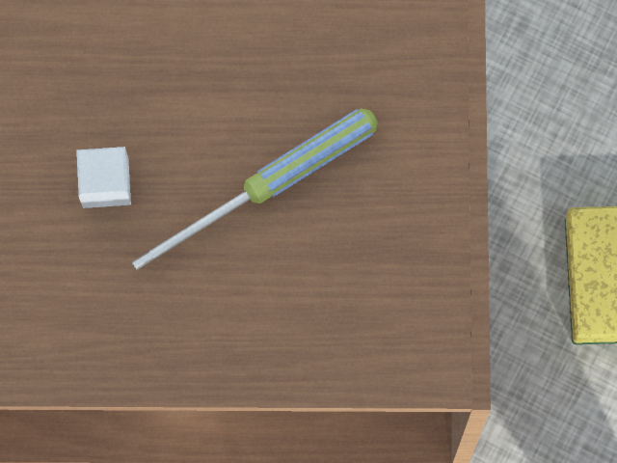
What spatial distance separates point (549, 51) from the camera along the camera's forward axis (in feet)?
5.669

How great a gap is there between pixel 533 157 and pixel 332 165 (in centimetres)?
57.9

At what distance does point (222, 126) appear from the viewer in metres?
1.154

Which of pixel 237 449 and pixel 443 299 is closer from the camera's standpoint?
pixel 443 299

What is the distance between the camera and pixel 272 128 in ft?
3.786

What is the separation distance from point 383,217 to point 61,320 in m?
0.164

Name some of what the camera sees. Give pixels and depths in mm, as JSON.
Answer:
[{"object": "cube", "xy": [103, 177], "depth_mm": 1124}]

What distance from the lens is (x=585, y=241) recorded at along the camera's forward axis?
1664 mm

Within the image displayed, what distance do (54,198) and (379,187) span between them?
0.159 m

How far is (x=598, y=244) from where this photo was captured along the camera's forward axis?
166.3 cm

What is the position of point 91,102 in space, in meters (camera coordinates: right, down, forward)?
(-0.108, -0.064, 1.158)

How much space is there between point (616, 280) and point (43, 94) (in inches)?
24.26

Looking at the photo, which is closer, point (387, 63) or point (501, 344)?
point (387, 63)

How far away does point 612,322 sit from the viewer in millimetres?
1649

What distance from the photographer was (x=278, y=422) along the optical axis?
1.296 meters

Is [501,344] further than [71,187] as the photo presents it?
Yes

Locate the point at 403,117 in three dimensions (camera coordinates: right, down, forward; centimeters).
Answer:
(4.7, -5.6, 115.5)

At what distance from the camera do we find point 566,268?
1.687m
